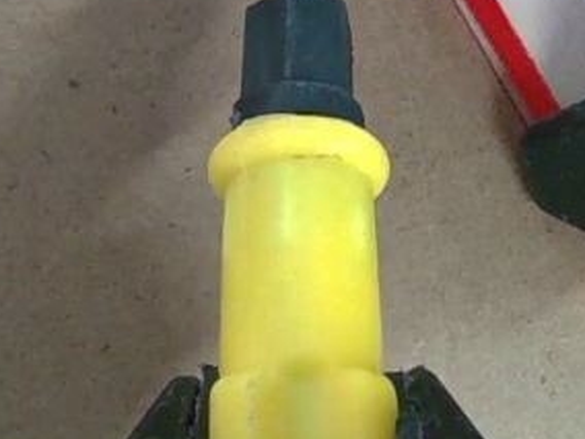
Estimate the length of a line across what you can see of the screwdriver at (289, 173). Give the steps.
Real span ≈ 1.9 cm
Edge pixels: (209, 173), (388, 173)
Apparent span = 388 − 209 = 179 px
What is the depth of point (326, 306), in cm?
8.2
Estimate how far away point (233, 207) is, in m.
0.089
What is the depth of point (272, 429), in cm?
7.5
